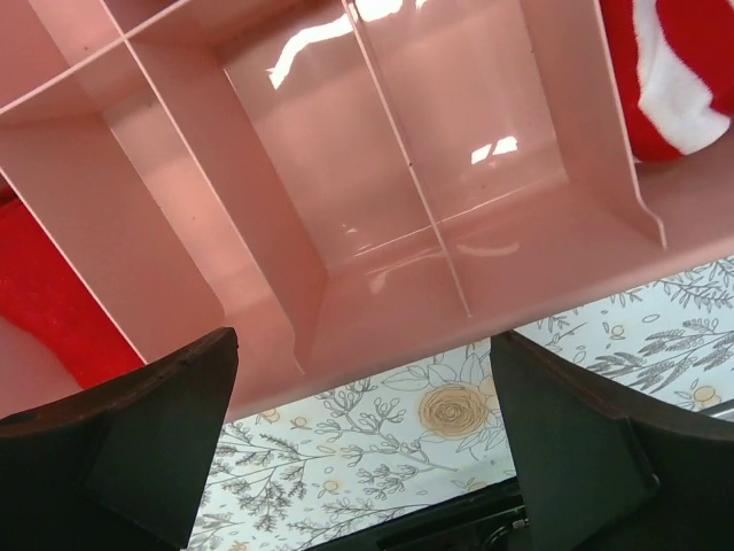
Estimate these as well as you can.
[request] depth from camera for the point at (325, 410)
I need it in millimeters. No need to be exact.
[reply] 261
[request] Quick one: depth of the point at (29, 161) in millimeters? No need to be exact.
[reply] 150
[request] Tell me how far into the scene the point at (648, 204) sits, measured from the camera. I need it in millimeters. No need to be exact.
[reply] 146
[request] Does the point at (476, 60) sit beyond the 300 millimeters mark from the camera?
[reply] Nope.
